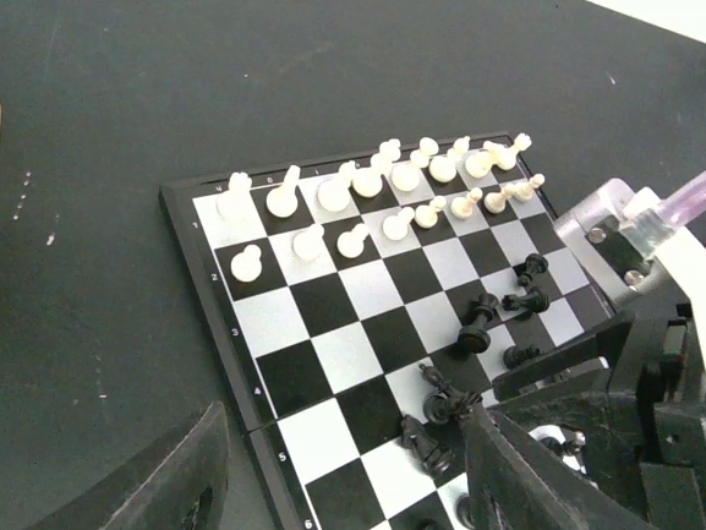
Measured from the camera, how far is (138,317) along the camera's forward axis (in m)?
0.242

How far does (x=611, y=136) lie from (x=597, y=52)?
0.455 ft

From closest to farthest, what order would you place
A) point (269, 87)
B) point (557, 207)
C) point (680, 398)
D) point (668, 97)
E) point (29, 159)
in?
point (680, 398), point (29, 159), point (269, 87), point (557, 207), point (668, 97)

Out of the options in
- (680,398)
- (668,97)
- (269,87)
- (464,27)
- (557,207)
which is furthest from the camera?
(668,97)

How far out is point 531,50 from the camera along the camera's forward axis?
50.1 cm

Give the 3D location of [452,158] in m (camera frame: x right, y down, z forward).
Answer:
(0.068, -0.073, 0.329)

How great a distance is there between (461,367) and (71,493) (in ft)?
0.671

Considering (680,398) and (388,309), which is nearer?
(680,398)

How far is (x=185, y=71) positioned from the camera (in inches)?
12.65

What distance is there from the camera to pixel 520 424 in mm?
199

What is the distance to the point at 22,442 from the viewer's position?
0.202m

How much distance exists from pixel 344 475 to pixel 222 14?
0.331 meters

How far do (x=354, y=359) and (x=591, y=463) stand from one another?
0.402 ft

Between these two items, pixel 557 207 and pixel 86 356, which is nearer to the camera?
pixel 86 356

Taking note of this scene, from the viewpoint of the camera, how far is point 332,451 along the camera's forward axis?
233mm

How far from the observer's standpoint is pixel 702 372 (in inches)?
6.34

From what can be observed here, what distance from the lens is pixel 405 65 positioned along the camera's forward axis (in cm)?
41.1

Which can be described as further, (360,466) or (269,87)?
(269,87)

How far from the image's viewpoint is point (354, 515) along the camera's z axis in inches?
8.82

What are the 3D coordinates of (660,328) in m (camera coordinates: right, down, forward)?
(0.128, 0.027, 0.199)

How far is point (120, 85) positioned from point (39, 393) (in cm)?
19.1

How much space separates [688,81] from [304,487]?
69.1cm

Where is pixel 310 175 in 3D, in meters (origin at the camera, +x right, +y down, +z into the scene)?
(-0.027, -0.056, 0.301)
